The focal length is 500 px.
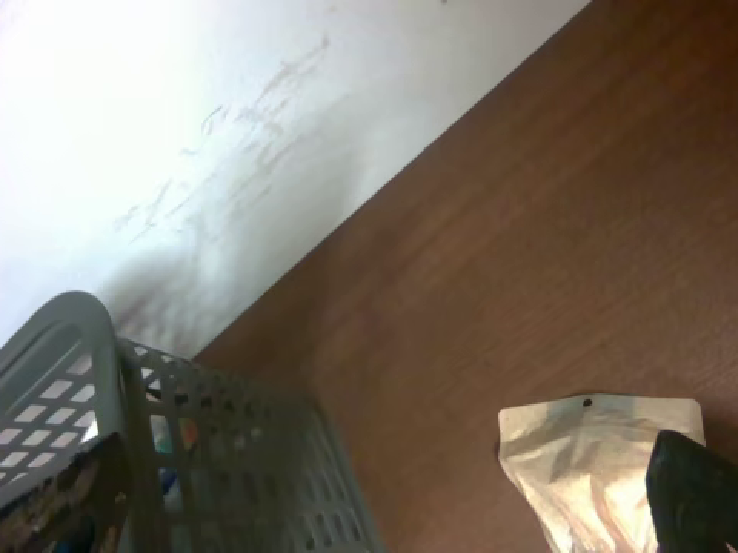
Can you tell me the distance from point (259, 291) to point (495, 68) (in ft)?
1.243

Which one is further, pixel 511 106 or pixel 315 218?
pixel 315 218

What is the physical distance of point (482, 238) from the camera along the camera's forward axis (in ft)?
1.611

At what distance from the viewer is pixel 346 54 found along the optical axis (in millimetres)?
437

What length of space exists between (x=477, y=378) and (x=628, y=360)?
0.422 ft

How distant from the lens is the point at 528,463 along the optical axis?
38.1 cm

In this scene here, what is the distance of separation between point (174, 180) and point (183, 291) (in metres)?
0.158

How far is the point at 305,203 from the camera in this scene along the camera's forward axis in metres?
0.554

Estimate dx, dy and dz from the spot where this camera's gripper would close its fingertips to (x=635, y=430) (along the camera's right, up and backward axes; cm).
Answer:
(18.7, -7.7, -25.3)

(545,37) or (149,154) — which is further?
(545,37)

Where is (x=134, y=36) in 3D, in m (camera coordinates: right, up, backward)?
(-0.167, 0.172, -0.362)

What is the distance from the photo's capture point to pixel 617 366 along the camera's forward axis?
39.0cm

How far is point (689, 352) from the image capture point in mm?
365

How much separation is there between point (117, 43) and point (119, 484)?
364mm

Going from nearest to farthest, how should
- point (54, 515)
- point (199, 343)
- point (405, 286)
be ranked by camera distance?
point (54, 515), point (405, 286), point (199, 343)

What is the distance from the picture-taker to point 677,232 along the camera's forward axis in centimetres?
39.3

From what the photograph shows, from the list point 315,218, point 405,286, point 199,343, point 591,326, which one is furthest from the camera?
point 199,343

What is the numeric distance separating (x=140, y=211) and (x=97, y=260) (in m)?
0.072

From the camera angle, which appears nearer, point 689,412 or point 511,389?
point 689,412

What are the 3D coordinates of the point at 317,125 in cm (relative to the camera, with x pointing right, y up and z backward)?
(-4.9, 14.6, -48.2)

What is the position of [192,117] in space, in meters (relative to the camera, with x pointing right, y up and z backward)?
(-0.147, 0.134, -0.426)

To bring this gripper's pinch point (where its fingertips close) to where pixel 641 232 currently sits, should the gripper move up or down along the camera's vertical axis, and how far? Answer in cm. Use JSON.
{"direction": "up", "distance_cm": 7.1}

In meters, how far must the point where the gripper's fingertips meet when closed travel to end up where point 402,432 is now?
0.402

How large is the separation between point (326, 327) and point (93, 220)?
0.253 m

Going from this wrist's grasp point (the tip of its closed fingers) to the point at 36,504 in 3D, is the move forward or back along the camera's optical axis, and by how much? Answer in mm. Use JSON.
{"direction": "back", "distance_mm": 23}

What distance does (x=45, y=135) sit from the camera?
15.38 inches

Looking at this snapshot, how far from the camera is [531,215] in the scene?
469 mm
